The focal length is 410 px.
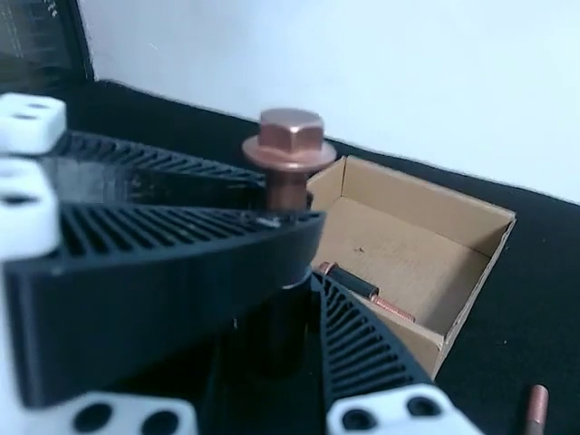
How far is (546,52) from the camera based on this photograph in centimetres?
36.3

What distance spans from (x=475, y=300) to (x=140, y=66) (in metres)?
0.560

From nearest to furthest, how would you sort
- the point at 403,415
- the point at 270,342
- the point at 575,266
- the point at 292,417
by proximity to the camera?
the point at 403,415
the point at 270,342
the point at 292,417
the point at 575,266

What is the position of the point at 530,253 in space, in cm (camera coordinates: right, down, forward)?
(20.8, 3.5, 35.1)

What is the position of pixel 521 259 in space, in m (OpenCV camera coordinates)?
(0.196, 0.040, 0.344)

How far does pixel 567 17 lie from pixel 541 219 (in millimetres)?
178

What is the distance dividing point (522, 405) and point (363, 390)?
0.689 ft

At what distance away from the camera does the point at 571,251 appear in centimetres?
35.3

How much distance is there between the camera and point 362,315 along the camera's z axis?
104mm

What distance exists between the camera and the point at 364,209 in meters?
0.392

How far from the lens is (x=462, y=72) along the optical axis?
404 millimetres

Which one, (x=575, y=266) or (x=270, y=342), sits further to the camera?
(x=575, y=266)

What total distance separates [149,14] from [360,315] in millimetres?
590

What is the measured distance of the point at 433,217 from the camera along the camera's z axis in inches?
14.15

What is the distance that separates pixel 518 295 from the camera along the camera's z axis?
0.309m

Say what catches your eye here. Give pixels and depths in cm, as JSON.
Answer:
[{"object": "sleeve", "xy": [276, 327], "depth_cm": 11.8}]

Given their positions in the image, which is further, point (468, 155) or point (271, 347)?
point (468, 155)

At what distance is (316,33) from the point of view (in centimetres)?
46.0
